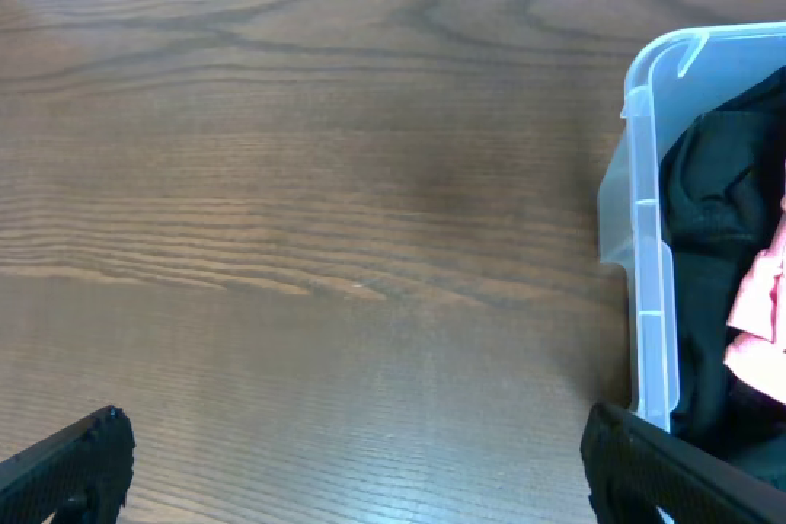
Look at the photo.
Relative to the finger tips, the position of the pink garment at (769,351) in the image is higher.
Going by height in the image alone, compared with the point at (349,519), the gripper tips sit higher.
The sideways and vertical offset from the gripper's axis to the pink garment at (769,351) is 20.5 cm right and 6.6 cm down.
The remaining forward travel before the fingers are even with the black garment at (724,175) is 17.6 cm.
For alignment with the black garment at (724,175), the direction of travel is right.
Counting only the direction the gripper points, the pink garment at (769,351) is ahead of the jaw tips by 11.5 cm.
